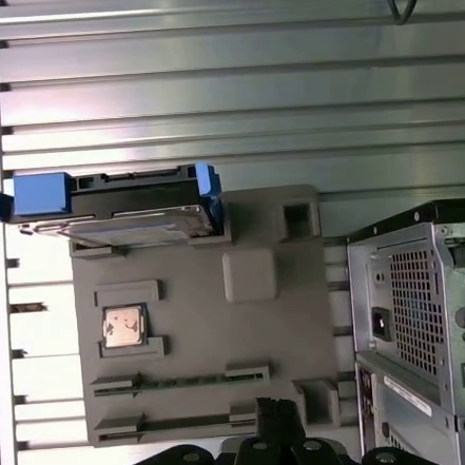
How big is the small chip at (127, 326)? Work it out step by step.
Real size ≈ 3.4 cm
Endpoints: (104, 328), (143, 325)
Size in the image = sqrt((143 - 104)^2 + (328 - 325)^2) = 39 px
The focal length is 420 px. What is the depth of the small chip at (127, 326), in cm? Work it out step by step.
Distance = focal length * real size / size in the image = 420 * 3.4 / 39 = 36.6 cm
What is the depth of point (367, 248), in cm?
34.6
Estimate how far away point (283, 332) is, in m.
0.361
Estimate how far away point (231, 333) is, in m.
0.360
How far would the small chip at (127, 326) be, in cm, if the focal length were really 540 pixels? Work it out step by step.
Distance = focal length * real size / size in the image = 540 * 3.4 / 39 = 47.1 cm
